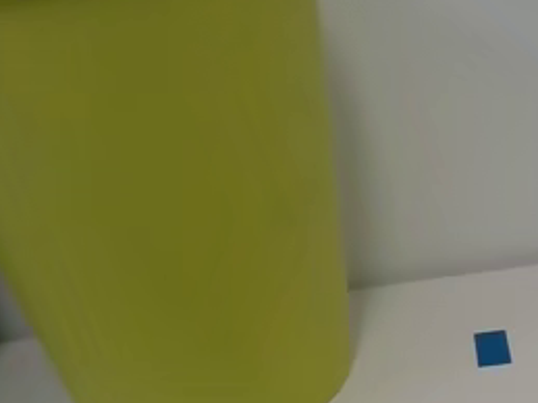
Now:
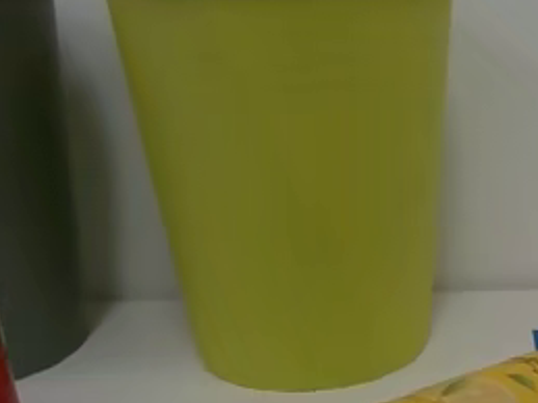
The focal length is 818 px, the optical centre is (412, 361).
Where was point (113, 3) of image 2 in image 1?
out of view
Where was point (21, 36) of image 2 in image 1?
out of view
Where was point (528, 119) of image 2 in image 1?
[443, 77]
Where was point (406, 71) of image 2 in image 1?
[258, 68]
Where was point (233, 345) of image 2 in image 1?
out of view
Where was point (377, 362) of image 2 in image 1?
out of view
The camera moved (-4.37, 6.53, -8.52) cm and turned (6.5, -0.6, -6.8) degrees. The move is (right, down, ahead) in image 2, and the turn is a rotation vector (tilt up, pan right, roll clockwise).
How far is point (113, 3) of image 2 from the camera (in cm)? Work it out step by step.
Match in image 1: out of view, so can't triangulate
Depth by eye ≈ 42.0 cm
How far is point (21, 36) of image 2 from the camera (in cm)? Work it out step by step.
Match in image 1: out of view, so can't triangulate
Depth by eye ≈ 46.1 cm
